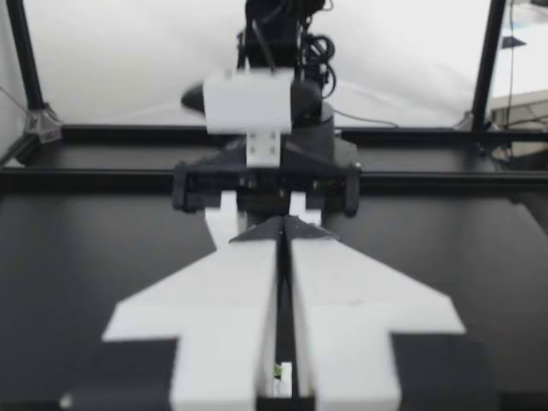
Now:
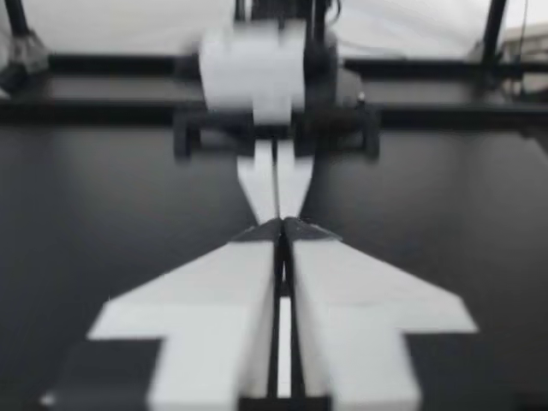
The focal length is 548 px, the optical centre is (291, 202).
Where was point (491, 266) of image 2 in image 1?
[483, 328]
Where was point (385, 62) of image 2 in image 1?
[380, 132]
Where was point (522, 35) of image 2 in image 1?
[509, 105]
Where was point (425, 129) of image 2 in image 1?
[419, 195]
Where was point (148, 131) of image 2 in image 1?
[154, 199]
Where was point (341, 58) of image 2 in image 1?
[337, 128]
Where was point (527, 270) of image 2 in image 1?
[518, 332]
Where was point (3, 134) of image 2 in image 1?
[16, 202]
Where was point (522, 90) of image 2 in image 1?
[512, 157]
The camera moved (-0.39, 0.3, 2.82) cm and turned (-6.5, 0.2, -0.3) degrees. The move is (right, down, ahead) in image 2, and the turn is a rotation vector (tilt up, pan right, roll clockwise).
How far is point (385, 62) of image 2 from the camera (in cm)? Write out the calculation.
Match in image 1: (380, 132)
Lens distortion: small
With the camera's turn undone = (380, 132) rotated by (6.5, -0.2, 0.3) degrees = (380, 68)
Shift in y = 68 − 62 = 6 px, too small to triangulate
Depth ≈ 85.8 cm
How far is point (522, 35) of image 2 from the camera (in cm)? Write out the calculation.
Match in image 1: (509, 105)
Lens distortion: small
With the camera's turn undone = (509, 105) rotated by (6.5, -0.2, 0.3) degrees = (513, 41)
Shift in x = 513 − 522 = -9 px, too small to triangulate
Depth ≈ 94.6 cm
